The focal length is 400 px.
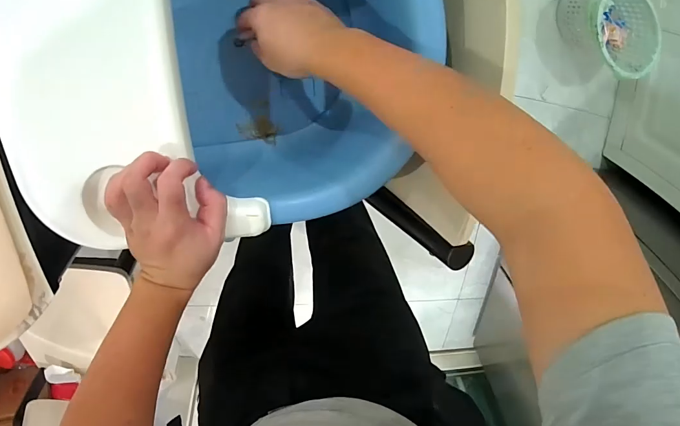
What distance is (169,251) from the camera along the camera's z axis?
322mm

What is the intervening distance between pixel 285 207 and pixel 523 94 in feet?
3.26

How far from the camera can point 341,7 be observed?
1.431 ft

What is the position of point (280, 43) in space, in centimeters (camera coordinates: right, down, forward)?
(-5.1, -15.3, 32.9)

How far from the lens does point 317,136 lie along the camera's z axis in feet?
1.60

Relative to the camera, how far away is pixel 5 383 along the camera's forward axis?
989 millimetres

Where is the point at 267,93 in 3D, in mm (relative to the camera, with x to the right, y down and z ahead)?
(-88, -150, 475)

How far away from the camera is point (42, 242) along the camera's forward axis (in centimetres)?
39.8

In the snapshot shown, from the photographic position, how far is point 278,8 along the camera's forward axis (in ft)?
1.11

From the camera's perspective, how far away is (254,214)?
14.79 inches

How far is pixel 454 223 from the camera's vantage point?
1.352ft

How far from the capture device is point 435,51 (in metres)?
0.33

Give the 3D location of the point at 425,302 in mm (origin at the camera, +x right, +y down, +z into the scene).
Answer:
(330, 335, 1468)
